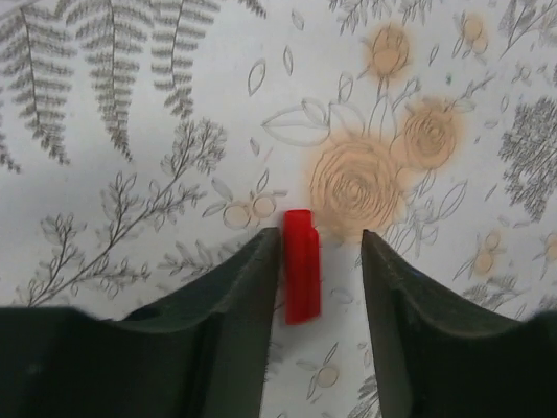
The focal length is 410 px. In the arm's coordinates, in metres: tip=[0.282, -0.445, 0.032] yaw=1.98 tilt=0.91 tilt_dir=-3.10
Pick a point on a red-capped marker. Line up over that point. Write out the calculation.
Red-capped marker: at (300, 234)
Spot straight below the gripper: (315, 238)
Offset right in the picture ≈ -0.006 m
Offset up in the picture ≈ 0.002 m
Picture right, in the arm's axes = (cos(yaw), sin(yaw)) = (cos(1.98), sin(1.98)) = (-0.398, 0.917)
Picture up, in the arm's axes = (-sin(yaw), cos(yaw)) = (-0.917, -0.398)
Move = offset right × picture right + offset up × picture up = -0.006 × (-0.398, 0.917) + 0.002 × (-0.917, -0.398) = (0.001, -0.006) m
Goal = tip + move = (0.282, -0.445) + (0.001, -0.006) = (0.283, -0.451) m
Length of the move = √(0.001² + (-0.006)²) = 0.006 m
Lined up to begin with (within 0.02 m)? 0.006 < 0.02, so yes
